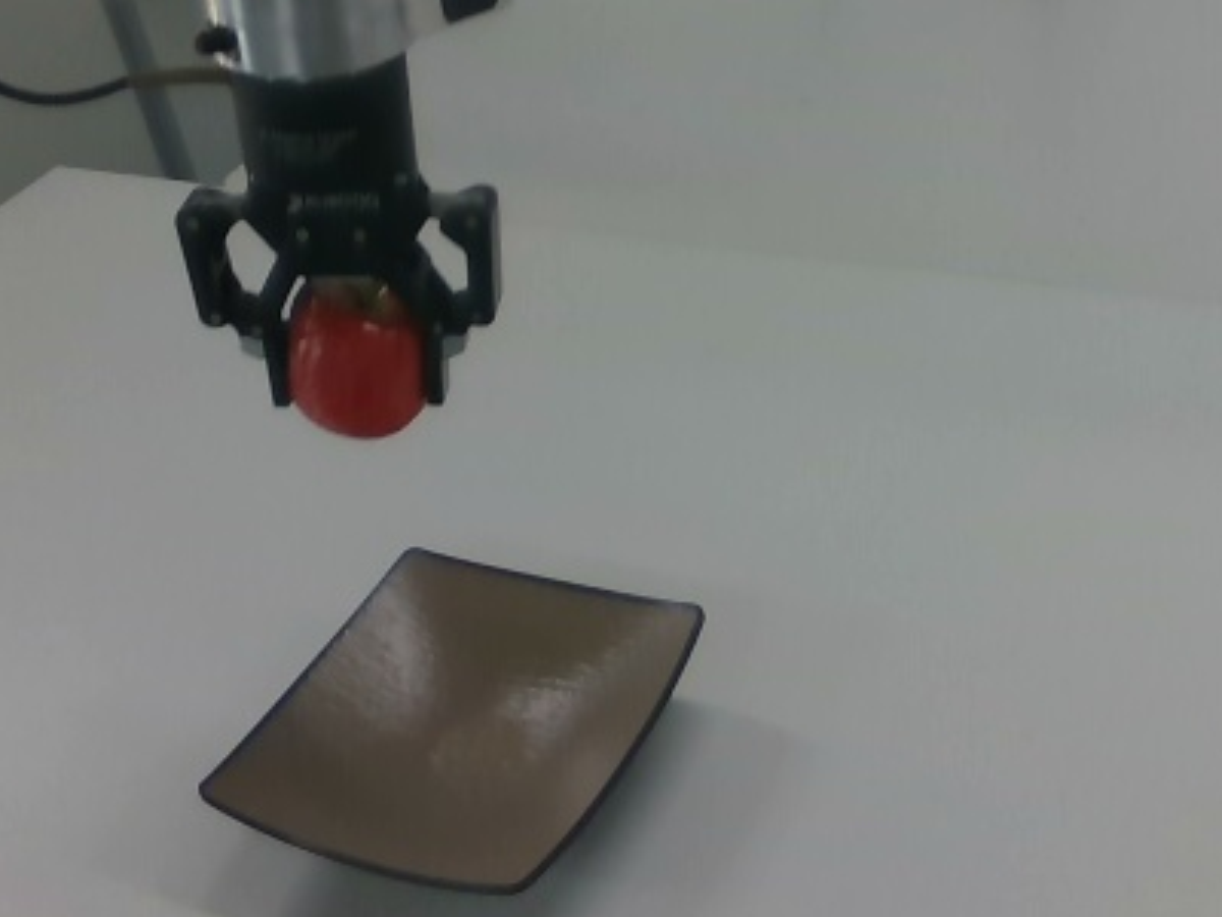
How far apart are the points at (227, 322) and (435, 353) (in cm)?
9.6
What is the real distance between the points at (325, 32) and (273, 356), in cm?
17.7
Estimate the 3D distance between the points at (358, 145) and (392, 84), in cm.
3.0
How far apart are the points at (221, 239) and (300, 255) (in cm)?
3.8
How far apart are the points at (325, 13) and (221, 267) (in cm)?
15.1
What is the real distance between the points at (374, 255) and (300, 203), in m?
0.039
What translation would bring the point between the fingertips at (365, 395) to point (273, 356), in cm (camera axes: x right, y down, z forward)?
-3.9, -1.9, -2.0
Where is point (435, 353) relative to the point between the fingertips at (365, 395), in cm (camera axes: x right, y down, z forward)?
3.6, -2.0, -2.6
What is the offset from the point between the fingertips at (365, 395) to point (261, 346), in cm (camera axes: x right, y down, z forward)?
-4.6, -2.3, -1.8
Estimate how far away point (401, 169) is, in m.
0.805
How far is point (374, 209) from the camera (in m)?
0.819
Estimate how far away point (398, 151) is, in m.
0.801
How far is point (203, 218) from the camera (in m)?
0.825
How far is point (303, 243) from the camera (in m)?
0.819
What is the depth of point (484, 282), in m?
0.832
